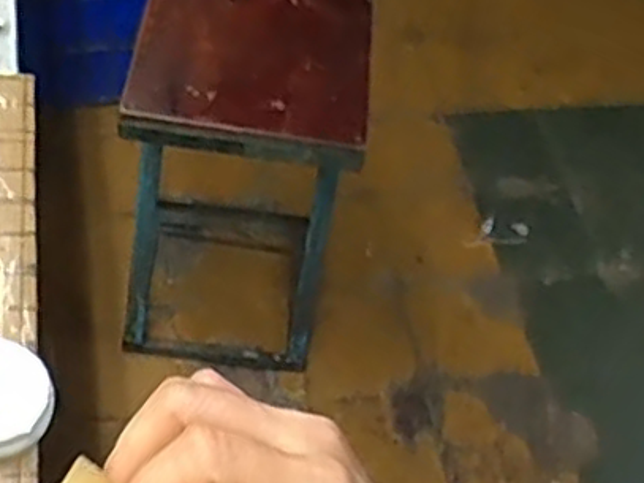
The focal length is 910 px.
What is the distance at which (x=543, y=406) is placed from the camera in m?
1.626

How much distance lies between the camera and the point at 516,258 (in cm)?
183.6

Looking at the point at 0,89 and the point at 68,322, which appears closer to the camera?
the point at 0,89

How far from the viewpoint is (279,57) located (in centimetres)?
118.3

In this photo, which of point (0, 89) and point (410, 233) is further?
point (410, 233)

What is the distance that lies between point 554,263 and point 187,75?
0.989 metres

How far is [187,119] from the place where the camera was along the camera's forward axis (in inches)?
43.14

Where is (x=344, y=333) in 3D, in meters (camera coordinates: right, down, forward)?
(0.034, 0.158, 1.592)

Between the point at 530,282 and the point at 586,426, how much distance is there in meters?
0.321

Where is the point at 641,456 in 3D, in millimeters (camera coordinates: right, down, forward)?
(588, 402, 1797)

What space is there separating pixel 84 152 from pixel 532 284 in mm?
902

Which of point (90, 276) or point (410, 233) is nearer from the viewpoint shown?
point (90, 276)

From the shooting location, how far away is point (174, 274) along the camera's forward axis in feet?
5.387

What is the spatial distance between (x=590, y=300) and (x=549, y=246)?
0.130 m

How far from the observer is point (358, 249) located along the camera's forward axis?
5.556 feet

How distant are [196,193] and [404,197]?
40.1cm

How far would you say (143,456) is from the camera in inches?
10.34

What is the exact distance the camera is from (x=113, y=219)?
67.50 inches

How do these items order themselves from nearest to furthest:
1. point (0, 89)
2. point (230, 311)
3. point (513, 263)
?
1. point (0, 89)
2. point (230, 311)
3. point (513, 263)

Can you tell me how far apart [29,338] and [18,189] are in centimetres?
13.8

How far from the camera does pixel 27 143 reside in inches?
29.11

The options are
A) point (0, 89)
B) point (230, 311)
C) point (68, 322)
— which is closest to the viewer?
point (0, 89)

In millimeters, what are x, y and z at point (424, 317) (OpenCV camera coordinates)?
(182, 139, 1709)
